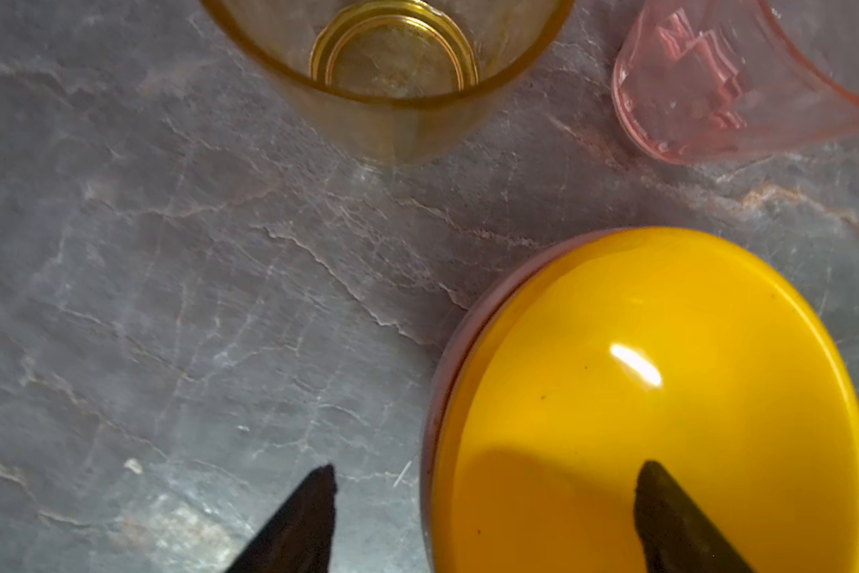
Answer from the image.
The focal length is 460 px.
Query: How far apart sideways are the gripper tips and the yellow bowl at x=651, y=388, and in what direction in cm?
Result: 5.6 cm right
Query: Would moving the gripper 2 cm in its pointing direction leave it still before the yellow bowl at x=651, y=388?
Result: yes
